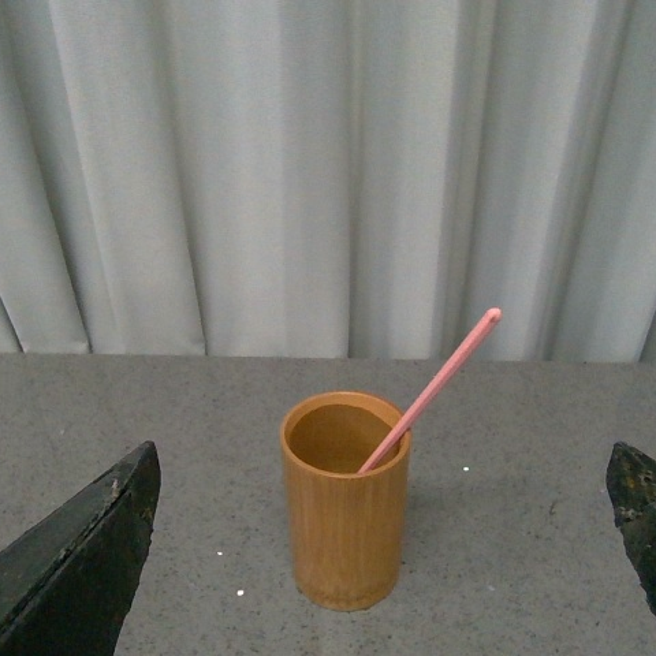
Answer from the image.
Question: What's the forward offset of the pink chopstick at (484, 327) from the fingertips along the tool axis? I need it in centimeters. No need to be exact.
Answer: Around 18cm.

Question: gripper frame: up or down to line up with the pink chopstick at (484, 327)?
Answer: Down.

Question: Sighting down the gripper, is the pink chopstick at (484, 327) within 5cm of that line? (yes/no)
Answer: No.

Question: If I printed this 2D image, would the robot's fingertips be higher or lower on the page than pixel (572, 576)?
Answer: Higher.

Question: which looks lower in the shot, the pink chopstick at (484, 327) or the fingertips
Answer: The fingertips.

